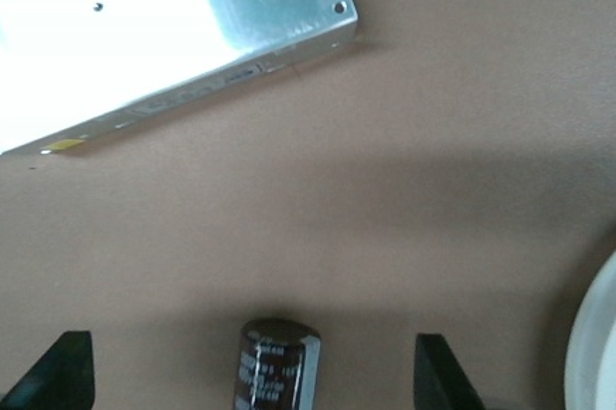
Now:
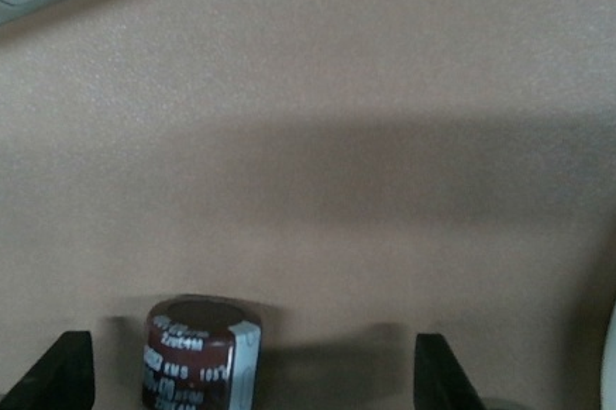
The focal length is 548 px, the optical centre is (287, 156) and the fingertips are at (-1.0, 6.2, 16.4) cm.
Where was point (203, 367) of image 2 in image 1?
[284, 366]
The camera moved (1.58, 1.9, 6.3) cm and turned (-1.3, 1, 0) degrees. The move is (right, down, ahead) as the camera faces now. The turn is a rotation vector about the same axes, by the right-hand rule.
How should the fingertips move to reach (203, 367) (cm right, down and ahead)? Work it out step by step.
In image 1: (284, 366)
Lens distortion: small
Corrected for the turn = (284, 366) rotated by (1.3, -1, 0) degrees = (274, 352)
Parallax in x = 274 - 203 = 71 px
Pixels from centre = 274 - 287 = -13 px
Depth = (focal length × move right - pixels from centre × move ahead) / parallax = (548 × 1.58 - (-13) × 6.3) / 71 = (865.84 - (-81.9)) / 71 = 947.74 / 71 = 13.3 cm
Right of the camera = (x - centre x) × depth / focal length = (203 - 287) × 13.3 / 548 = -2.0 cm
Down from the camera = (y - centre y) × depth / focal length = (367 - 156) × 13.3 / 548 = 5.1 cm
From the fingertips = (right, down, depth) - fingertips = (-2.0, 5.1, 13.3) - (-1.0, 6.2, 16.4) = (-1.0, -1.1, -3.1) cm
Would the fingertips close on that exact spot? maybe
